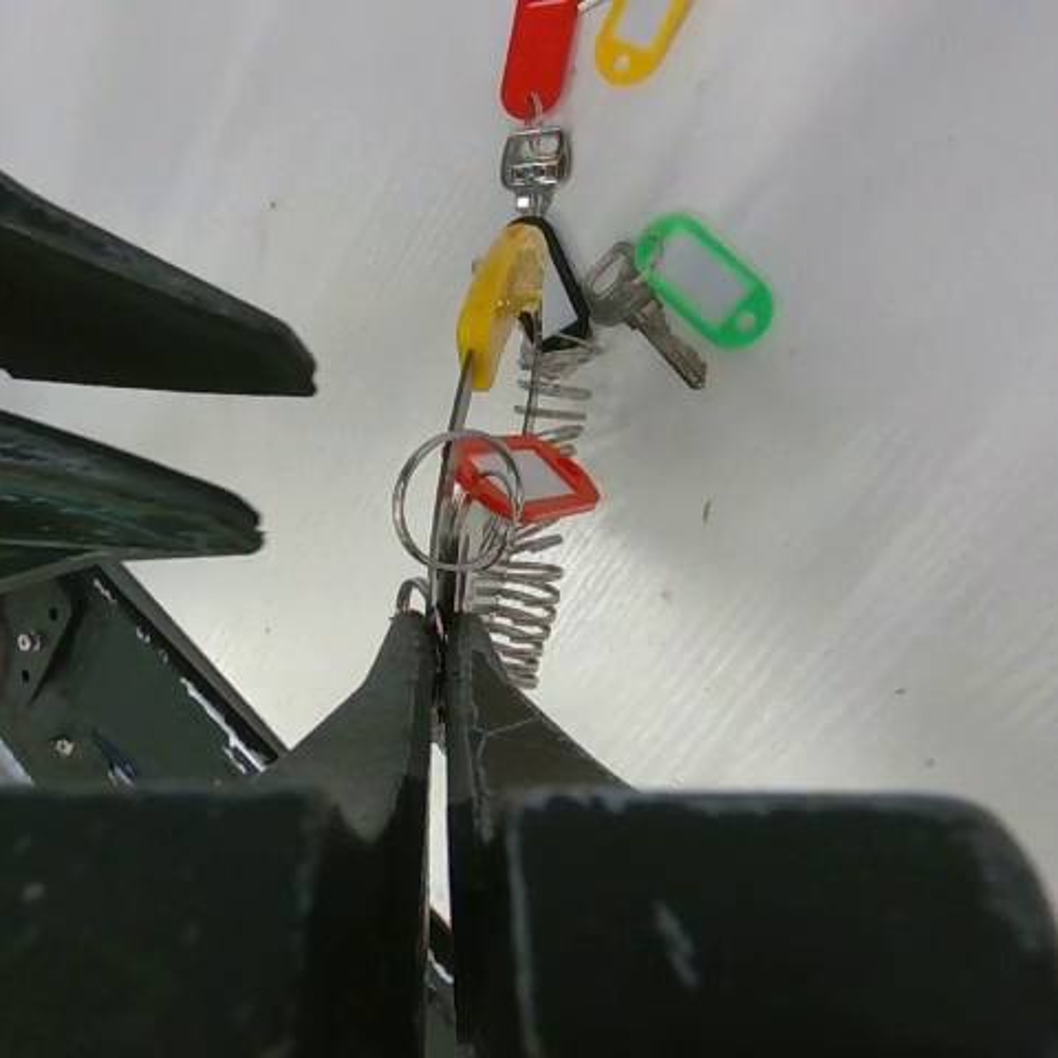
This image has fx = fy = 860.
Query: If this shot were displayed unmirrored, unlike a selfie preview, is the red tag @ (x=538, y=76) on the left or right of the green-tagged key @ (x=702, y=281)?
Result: Left
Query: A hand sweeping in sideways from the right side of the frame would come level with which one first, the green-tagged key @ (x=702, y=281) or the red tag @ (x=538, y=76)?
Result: The green-tagged key
